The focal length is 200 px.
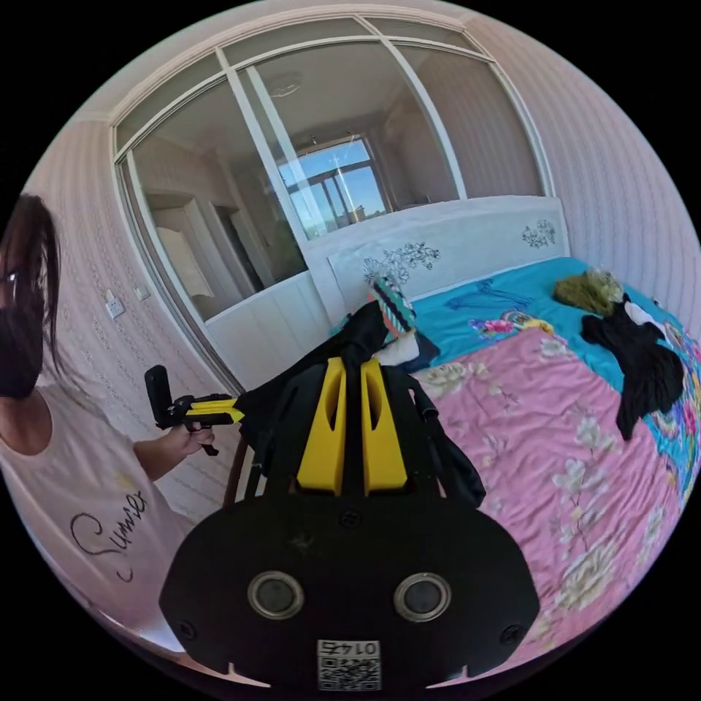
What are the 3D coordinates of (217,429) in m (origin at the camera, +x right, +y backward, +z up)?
(-1.047, -1.342, -0.549)

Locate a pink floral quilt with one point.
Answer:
(555, 438)

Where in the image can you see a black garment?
(642, 372)

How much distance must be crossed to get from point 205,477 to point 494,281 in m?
2.381

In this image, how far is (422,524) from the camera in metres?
0.042

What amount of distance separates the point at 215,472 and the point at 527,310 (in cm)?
224.7

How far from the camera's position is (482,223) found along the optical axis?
97.6 cm

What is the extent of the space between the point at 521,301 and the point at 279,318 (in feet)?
5.057

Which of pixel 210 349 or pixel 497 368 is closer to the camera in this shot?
pixel 497 368

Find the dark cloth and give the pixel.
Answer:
(365, 328)

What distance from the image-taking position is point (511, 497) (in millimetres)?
339

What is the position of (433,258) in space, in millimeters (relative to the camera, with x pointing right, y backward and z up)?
(484, -1077, 596)

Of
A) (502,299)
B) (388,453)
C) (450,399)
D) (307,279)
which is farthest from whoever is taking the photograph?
(307,279)

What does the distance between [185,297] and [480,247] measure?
6.910 feet

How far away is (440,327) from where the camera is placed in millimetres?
969

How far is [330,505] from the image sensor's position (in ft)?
0.156

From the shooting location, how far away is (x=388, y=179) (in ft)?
3.180

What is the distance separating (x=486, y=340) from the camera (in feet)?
2.602

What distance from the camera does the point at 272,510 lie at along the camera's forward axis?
0.045m

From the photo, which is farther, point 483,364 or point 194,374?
point 194,374
